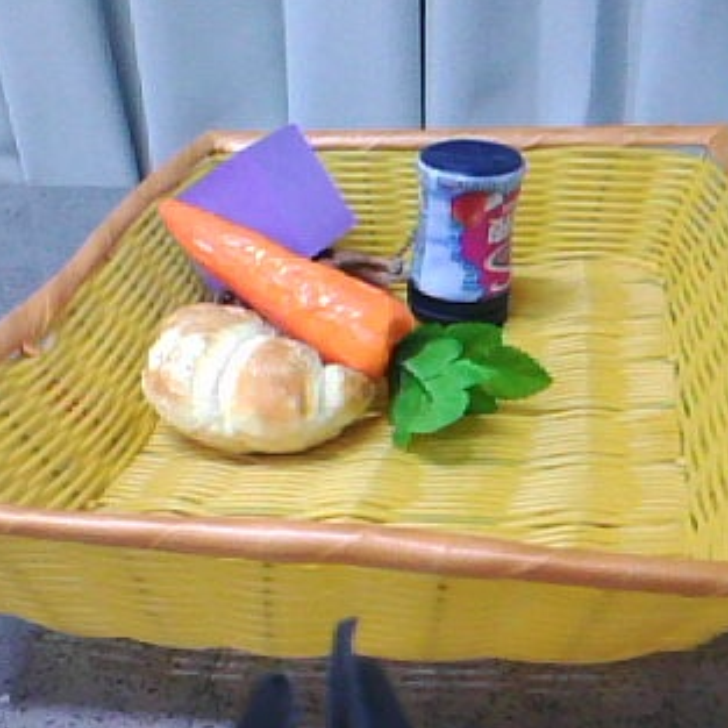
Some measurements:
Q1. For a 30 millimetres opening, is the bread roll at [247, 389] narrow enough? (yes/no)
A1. No

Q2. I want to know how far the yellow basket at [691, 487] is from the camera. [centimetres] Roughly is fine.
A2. I'd say 41 centimetres.

